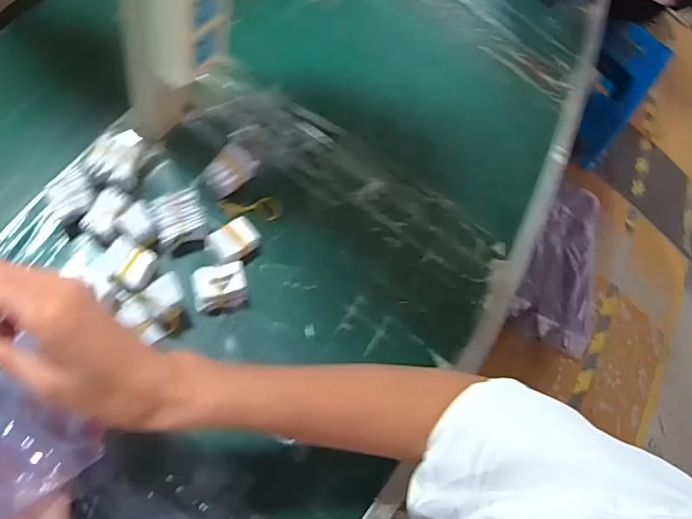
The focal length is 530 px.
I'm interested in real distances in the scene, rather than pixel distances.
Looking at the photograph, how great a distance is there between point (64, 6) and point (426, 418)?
59.3 centimetres

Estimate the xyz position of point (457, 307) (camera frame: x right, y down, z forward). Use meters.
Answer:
(0.106, 0.045, 0.495)

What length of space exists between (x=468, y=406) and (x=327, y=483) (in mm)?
223

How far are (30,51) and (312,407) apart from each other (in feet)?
1.636

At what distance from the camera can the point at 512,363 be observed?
1.282m

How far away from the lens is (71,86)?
50.5cm

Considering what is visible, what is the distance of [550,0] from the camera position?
78.7 centimetres

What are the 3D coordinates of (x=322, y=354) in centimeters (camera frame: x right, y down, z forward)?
(-1.8, 8.1, 45.0)

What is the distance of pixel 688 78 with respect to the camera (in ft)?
6.428

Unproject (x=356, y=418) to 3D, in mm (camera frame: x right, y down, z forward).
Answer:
(9, 96, 314)

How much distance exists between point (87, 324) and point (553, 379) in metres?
1.331

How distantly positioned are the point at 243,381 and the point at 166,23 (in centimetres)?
24.4

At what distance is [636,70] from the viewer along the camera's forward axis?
1.325m

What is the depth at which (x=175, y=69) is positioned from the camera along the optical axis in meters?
0.367

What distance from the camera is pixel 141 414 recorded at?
0.844 feet

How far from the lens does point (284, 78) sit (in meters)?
0.546

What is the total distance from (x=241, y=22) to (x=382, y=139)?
0.217m

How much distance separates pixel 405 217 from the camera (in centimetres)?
52.0
